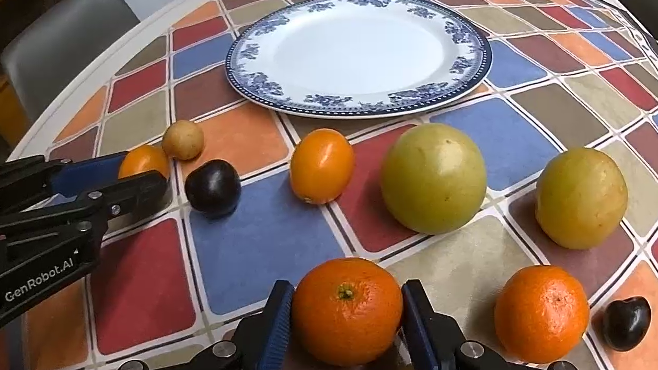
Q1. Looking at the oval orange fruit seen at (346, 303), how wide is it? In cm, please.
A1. approximately 3.8 centimetres

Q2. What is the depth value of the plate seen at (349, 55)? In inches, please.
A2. approximately 9.4 inches

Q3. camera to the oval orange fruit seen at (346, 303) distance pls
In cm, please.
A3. approximately 9.9 centimetres

